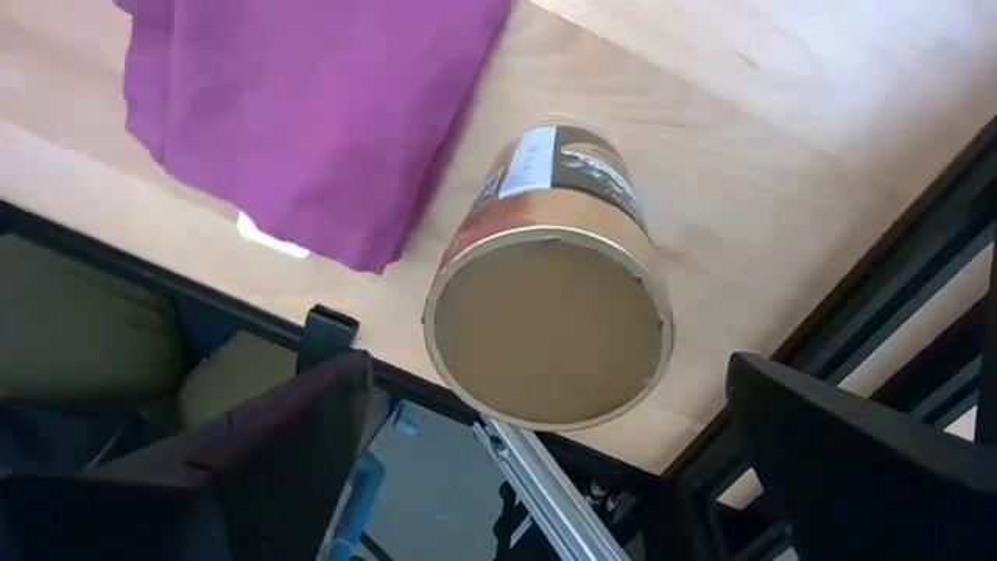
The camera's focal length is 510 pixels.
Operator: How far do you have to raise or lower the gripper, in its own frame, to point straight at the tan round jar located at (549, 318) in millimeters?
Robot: up by 7 mm
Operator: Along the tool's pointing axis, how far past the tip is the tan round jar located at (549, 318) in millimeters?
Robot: 10 mm
